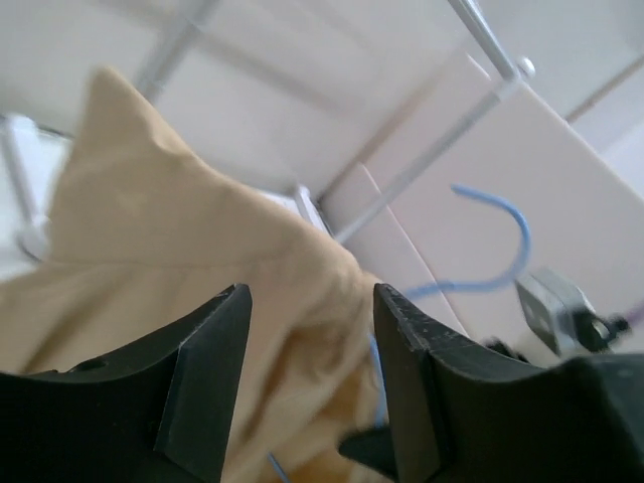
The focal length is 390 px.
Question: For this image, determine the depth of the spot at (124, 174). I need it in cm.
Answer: The depth is 24.0 cm.

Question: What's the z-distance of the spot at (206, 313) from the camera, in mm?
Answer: About 109 mm from the camera.

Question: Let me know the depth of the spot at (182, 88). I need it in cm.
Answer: Around 61.2 cm.

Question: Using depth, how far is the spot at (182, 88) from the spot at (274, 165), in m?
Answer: Just about 0.279 m.

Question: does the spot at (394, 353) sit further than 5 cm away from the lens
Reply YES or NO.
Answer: YES

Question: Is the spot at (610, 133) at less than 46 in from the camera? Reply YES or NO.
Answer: NO

